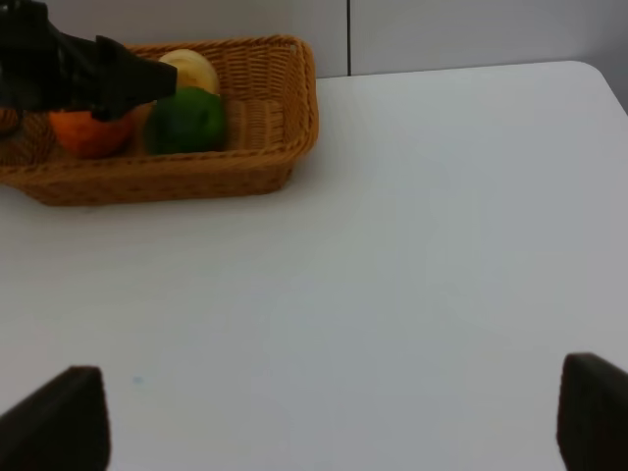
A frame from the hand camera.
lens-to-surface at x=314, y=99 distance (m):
0.535
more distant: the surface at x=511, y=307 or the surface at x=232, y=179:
surface at x=232, y=179
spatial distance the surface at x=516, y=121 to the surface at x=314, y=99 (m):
0.206
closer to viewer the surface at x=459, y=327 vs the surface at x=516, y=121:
surface at x=459, y=327
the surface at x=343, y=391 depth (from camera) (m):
0.403
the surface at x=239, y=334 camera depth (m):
0.438
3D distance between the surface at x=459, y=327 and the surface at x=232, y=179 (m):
0.226
